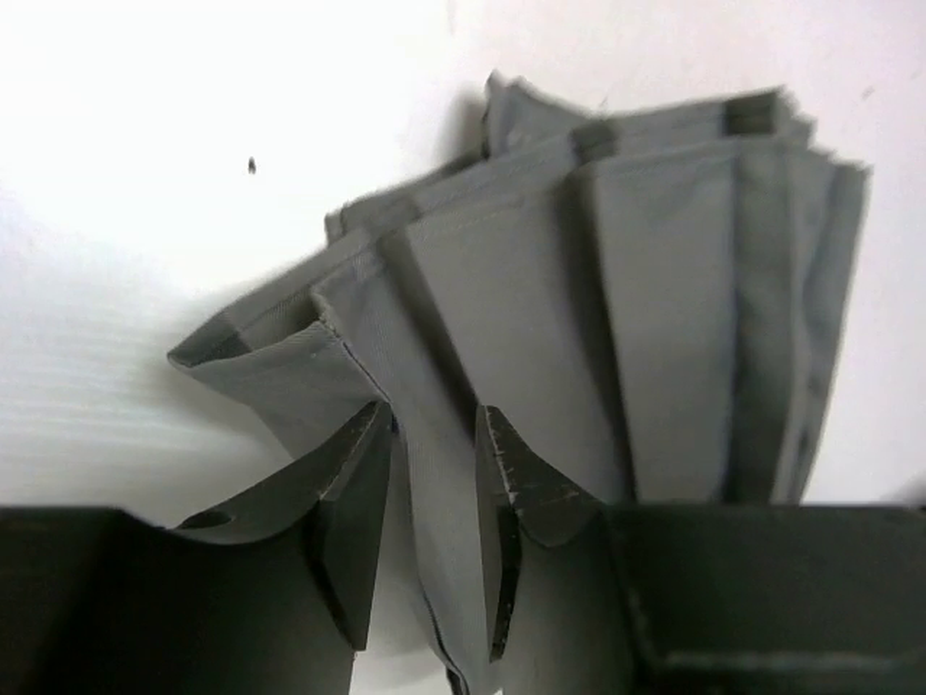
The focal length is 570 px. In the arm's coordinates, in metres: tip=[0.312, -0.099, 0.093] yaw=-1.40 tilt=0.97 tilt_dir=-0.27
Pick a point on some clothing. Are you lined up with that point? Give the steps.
Clothing: pixel (651, 304)
Where the gripper would land if lowered vertically: (363, 398)
Offset right in the image ≈ 0.113 m
Offset up in the image ≈ 0.033 m
Image right, in the arm's axes = (cos(yaw), sin(yaw)) = (cos(-1.40), sin(-1.40)) = (0.170, -0.985)
Image up, in the arm's axes = (-sin(yaw), cos(yaw)) = (0.985, 0.170)
Move = offset right · image right + offset up · image up = 0.113 · (0.170, -0.985) + 0.033 · (0.985, 0.170) = (0.052, -0.106) m
New position = tip + move = (0.312, -0.099) + (0.052, -0.106) = (0.364, -0.205) m
Length of the move = √(0.052² + (-0.106)²) = 0.118 m
Lined up (within 0.02 m)? 0.118 ≥ 0.02, so no
